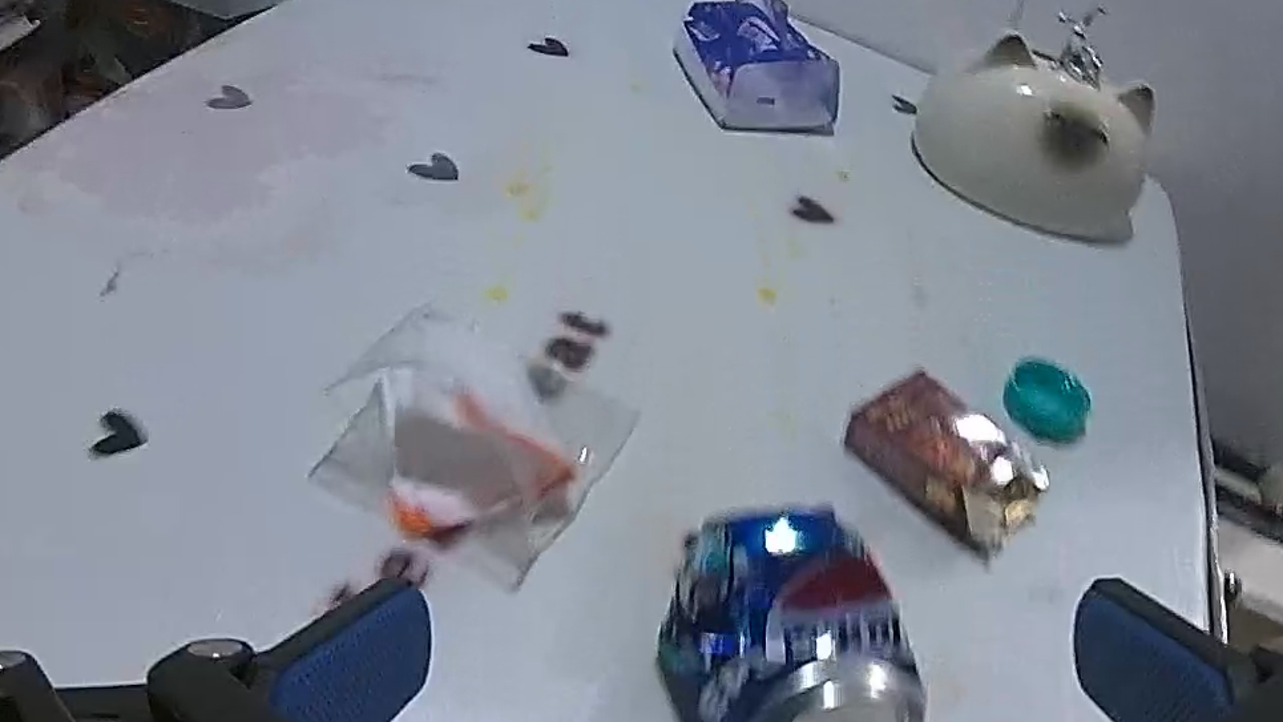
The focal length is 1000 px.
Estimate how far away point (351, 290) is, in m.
0.445
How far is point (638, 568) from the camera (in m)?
0.382
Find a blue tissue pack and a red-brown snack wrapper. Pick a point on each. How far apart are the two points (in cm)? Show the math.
Blue tissue pack: at (757, 67), depth ≈ 64.3 cm
Red-brown snack wrapper: at (949, 456), depth ≈ 44.4 cm
Gap in the image plane ≈ 25.5 cm
Depth gap = 64.3 - 44.4 = 19.9 cm
Total distance = √(gap in the image plane² + depth gap²) = √(25.5² + 19.9²) = 32.3 cm
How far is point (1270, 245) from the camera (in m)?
0.830
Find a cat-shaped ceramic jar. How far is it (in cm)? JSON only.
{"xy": [1035, 160], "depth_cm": 64.9}
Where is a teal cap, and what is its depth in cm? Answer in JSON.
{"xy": [1045, 396], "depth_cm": 52.3}
